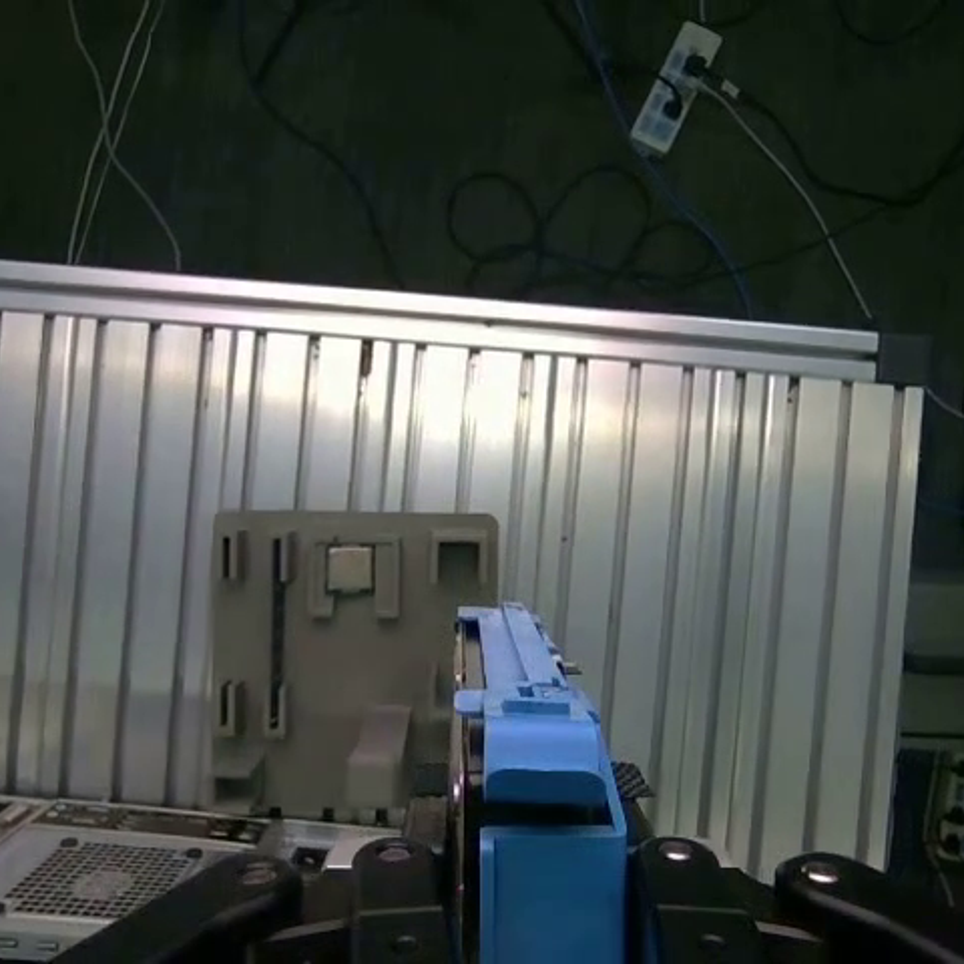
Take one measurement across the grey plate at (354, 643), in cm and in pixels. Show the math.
Actual span ≈ 22.8 cm
Edges: (349, 820), (358, 512)
Span in the image = √((358 − 349)² + (820 − 512)²) = 308 px
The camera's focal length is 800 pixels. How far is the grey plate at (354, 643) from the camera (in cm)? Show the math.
Distance = focal length × actual span / span in the image = 800 × 22.8 / 308 = 59.2 cm
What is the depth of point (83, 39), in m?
1.46
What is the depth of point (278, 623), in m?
0.58
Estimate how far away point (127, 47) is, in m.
1.45
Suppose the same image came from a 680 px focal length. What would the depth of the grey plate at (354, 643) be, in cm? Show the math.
Distance = focal length × actual span / span in the image = 680 × 22.8 / 308 = 50.3 cm
